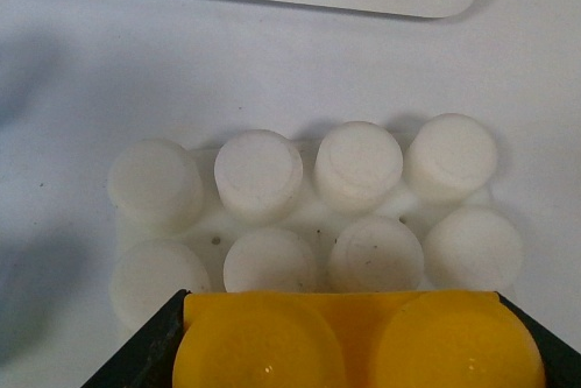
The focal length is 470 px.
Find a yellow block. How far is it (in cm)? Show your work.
Pixel: (287, 380)
Edges: (172, 382), (544, 379)
Apparent span = √((544 - 172)² + (382 - 379)²) = 372 px
Real span ≈ 5.7 cm
Distance = focal length × real span / apparent span = 470 × 5.7 / 372 = 7.2 cm
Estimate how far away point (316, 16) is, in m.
0.187
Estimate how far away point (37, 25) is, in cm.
17.6
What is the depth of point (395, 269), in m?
0.129
